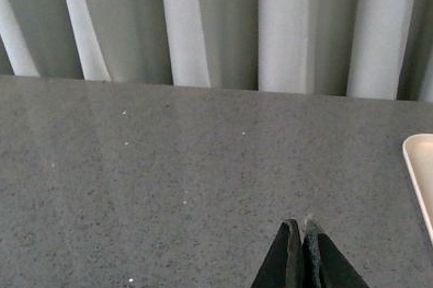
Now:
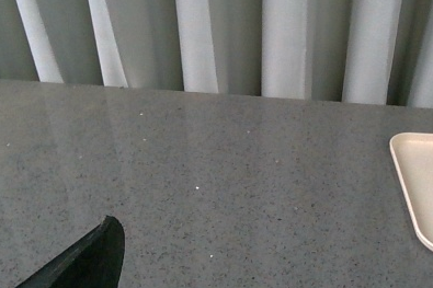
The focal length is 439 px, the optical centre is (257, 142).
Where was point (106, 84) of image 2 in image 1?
[87, 78]
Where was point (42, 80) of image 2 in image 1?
[15, 73]
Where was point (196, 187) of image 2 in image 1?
[184, 202]
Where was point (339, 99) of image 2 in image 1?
[344, 92]
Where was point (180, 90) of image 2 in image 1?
[168, 83]
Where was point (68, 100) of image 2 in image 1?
[44, 96]
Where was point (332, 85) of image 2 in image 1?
[336, 77]
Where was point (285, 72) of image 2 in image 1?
[284, 64]
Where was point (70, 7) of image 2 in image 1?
out of view
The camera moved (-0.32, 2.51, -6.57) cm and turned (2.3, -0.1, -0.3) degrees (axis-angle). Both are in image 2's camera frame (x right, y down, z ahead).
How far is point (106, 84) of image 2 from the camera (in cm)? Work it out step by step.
Same point in image 1: (87, 78)
Lens distortion: small
Without the rotation = (87, 78) rotated by (-2.3, 0.1, 0.3) degrees = (89, 95)
Shift in x = 89 - 106 = -17 px
Pixels from centre = 89 - 257 = -168 px
Depth = (focal length * move right - pixels from centre * move ahead) / shift = (439 * (-0.32) - (-168) * (-6.57)) / (-17) = (-140.48 - 1103.76) / (-17) = -1244.24 / (-17) = 73.2 cm
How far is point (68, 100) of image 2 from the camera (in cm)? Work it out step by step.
Same point in image 1: (44, 96)
Lens distortion: small
Without the rotation = (44, 96) rotated by (-2.3, 0.1, 0.3) degrees = (46, 113)
Shift in x = 46 - 68 = -22 px
Pixels from centre = 46 - 257 = -211 px
Depth = (focal length * move right - pixels from centre * move ahead) / shift = (439 * (-0.32) - (-211) * (-6.57)) / (-22) = (-140.48 - 1386.27) / (-22) = -1526.75 / (-22) = 69.4 cm
